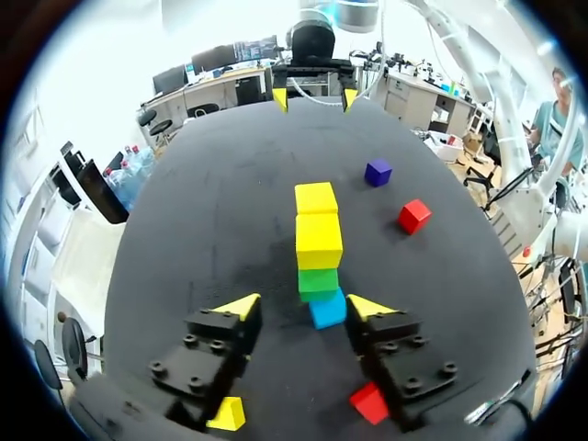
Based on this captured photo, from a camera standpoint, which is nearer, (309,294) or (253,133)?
(309,294)

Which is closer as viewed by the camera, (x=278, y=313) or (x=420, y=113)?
(x=278, y=313)

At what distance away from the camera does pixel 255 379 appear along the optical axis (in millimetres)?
137

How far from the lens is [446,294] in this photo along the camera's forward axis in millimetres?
177

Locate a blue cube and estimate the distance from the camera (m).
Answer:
[328,310], 0.153 m

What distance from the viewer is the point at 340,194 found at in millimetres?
279

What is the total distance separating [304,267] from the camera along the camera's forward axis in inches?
5.60

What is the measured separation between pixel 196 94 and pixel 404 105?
9.311 feet

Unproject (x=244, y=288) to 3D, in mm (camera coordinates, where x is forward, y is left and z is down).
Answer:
(196, 64, 70)

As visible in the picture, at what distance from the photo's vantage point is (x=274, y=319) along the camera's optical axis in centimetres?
17.7

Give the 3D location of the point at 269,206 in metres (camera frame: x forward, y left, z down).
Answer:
(0.268, 0.047, -0.026)

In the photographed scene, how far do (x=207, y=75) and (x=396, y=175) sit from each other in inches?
109.92

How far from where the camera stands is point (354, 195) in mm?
278

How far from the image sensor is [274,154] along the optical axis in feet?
1.15

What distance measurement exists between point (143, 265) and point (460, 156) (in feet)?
9.73

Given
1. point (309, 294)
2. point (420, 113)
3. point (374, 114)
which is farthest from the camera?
point (420, 113)

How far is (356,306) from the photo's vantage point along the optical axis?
0.300 ft

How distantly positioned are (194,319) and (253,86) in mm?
2508
